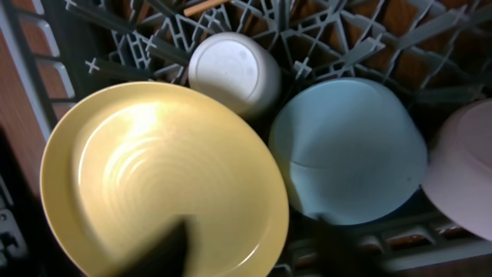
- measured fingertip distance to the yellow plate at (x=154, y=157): 12 cm
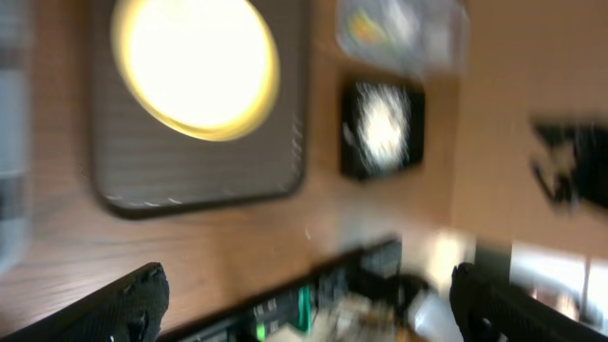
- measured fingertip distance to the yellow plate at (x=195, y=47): 35 cm
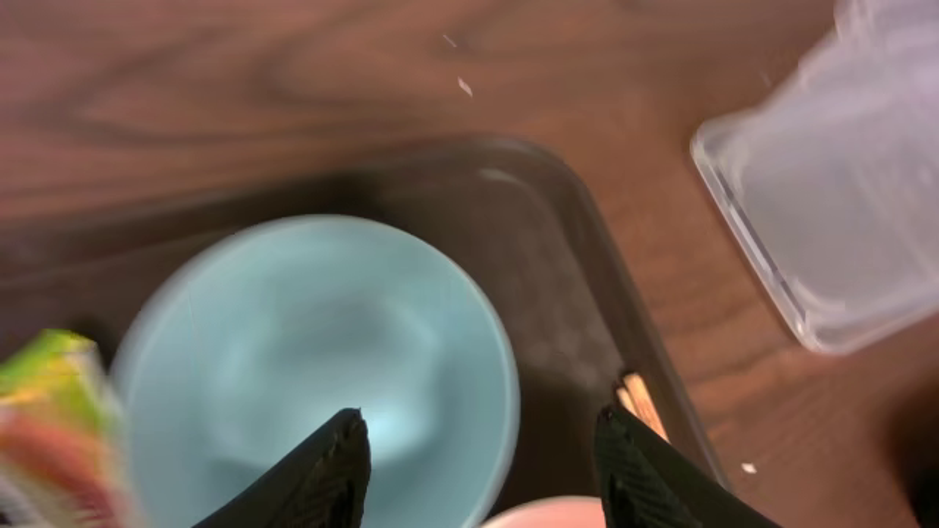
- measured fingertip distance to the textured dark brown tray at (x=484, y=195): 16 cm
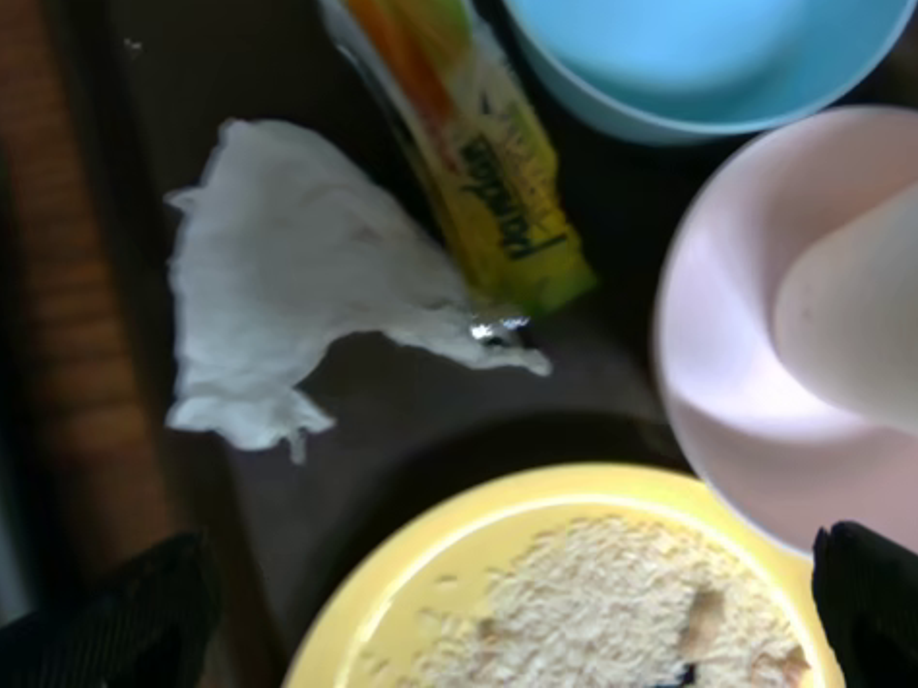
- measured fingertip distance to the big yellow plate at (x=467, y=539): 10 cm
